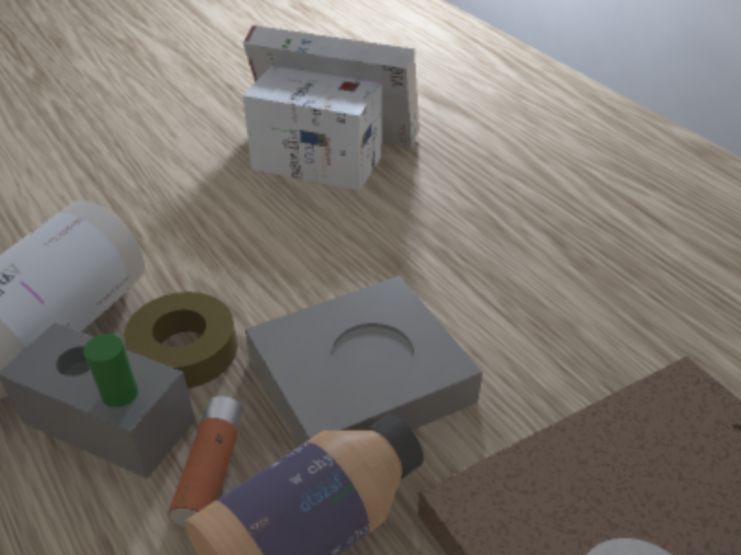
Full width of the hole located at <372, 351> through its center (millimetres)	46
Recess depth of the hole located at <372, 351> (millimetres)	3
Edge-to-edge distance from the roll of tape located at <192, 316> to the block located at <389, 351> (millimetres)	9
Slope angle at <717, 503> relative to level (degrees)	0
